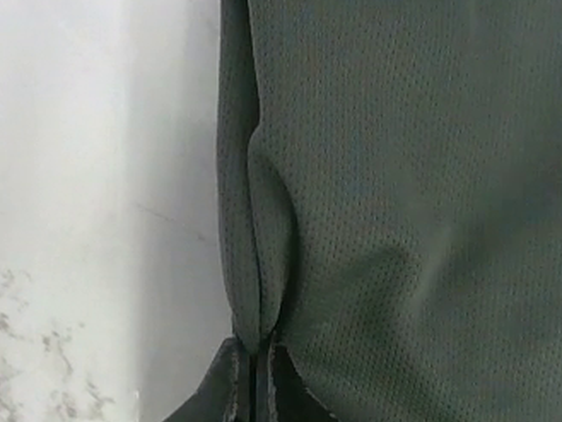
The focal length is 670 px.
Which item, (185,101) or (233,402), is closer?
(233,402)

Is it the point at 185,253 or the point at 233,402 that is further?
the point at 185,253

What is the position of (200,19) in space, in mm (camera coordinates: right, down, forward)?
(-19, -44, 158)

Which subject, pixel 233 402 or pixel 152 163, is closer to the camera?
pixel 233 402

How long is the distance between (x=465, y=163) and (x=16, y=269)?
10.6 cm

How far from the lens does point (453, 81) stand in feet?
0.50

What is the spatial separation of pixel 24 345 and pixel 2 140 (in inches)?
1.90

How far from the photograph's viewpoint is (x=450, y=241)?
151 mm

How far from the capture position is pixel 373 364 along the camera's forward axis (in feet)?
0.48

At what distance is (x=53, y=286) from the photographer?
0.510 feet

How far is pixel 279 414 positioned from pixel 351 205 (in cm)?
5.7

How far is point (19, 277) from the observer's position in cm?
15.5

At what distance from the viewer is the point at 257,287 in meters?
0.14

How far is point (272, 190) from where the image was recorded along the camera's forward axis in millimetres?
139

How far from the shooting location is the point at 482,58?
0.501 ft

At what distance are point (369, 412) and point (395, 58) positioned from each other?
7.8cm

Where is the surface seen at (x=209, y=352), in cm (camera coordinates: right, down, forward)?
(-1.7, 3.4, 15.7)

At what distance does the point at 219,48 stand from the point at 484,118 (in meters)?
0.06

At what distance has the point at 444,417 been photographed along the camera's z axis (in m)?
0.15

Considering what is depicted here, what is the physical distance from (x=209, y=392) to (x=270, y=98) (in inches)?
2.48

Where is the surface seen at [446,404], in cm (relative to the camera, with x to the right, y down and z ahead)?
(3.7, 4.3, 14.6)
